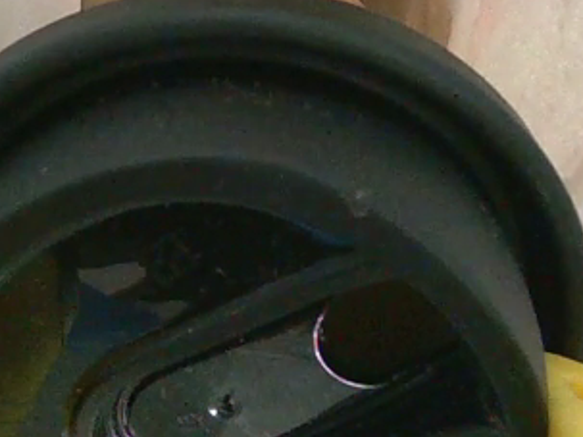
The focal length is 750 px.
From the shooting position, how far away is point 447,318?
72 mm

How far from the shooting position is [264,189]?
0.065 metres

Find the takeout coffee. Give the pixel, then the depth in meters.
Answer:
[233, 293], 0.075 meters

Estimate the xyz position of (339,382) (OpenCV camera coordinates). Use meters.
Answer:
(0.005, 0.017, 0.082)

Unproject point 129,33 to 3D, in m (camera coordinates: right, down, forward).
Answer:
(-0.016, -0.018, 0.071)

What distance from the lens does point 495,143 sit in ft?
0.265

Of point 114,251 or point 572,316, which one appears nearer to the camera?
point 114,251

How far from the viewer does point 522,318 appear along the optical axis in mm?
77

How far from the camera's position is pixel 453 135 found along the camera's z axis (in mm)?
80

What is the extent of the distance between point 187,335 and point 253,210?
0.015 meters

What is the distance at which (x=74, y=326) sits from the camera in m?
0.076

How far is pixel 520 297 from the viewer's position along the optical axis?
78 millimetres

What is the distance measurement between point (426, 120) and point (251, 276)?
2.4cm

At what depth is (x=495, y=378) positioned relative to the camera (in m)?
0.075

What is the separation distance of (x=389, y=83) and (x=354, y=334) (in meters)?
0.025

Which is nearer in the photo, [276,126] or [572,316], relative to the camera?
[276,126]

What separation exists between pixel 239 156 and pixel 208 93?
0.010m
